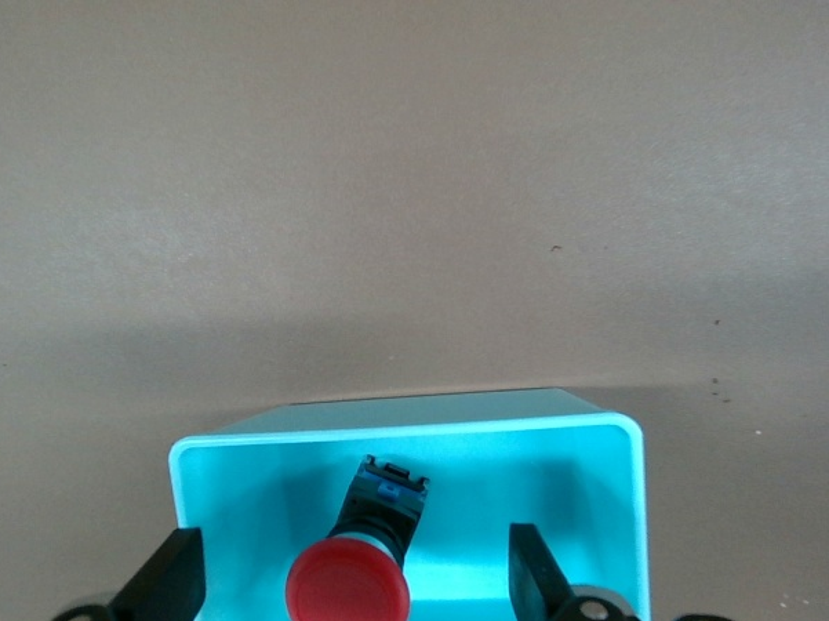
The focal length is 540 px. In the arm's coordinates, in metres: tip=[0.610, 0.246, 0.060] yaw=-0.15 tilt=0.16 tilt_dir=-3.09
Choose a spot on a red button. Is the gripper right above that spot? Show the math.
Red button: at (346, 596)
Spot straight below the gripper: (358, 539)
Offset right in the image ~ -0.002 m
Offset up in the image ~ -0.013 m
Image right, in the arm's axes = (cos(yaw), sin(yaw)) = (cos(-0.15), sin(-0.15)) = (0.989, -0.149)
Image up, in the arm's axes = (-sin(yaw), cos(yaw)) = (0.149, 0.989)
Move = offset right * image right + offset up * image up = -0.002 * (0.989, -0.149) + (-0.013) * (0.149, 0.989) = (-0.004, -0.013) m
New position = tip + move = (0.610, 0.246) + (-0.004, -0.013) = (0.606, 0.233) m
Length of the move = sqrt((-0.004)**2 + (-0.013)**2) = 0.014 m
Lined up (within 0.02 m)? 0.014 < 0.02, so yes
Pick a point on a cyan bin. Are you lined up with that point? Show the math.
Cyan bin: at (402, 431)
Spot straight below the gripper: (358, 539)
Offset right in the image ~ 0.014 m
Offset up in the image ~ 0.034 m
Image right, in the arm's axes = (cos(yaw), sin(yaw)) = (cos(-0.15), sin(-0.15)) = (0.989, -0.149)
Image up, in the arm's axes = (-sin(yaw), cos(yaw)) = (0.149, 0.989)
Move = offset right * image right + offset up * image up = 0.014 * (0.989, -0.149) + 0.034 * (0.149, 0.989) = (0.019, 0.032) m
New position = tip + move = (0.610, 0.246) + (0.019, 0.032) = (0.629, 0.278) m
Length of the move = sqrt(0.019**2 + 0.032**2) = 0.037 m
Lined up (within 0.02 m)? 0.037 >= 0.02, so no
